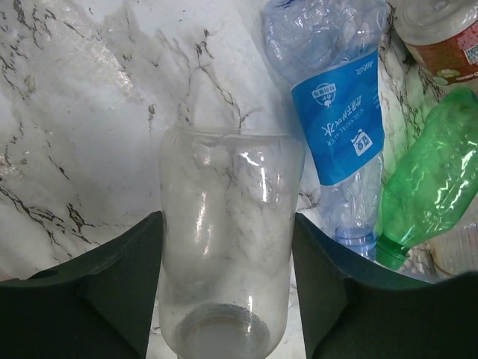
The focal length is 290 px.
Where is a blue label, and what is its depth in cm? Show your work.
Pixel: (337, 104)
Edges: (333, 69), (364, 164)
Size in pixels = sqrt((364 - 333)**2 + (164 - 69)**2) = 100 px
True size ~ 5.9 cm
Depth = focal length * true size / size in pixels = 290 * 5.9 / 100 = 17.1 cm
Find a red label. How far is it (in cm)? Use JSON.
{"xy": [449, 60], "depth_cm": 20.6}
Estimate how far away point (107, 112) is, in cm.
14.9
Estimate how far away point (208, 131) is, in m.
0.18
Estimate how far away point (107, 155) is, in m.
0.15
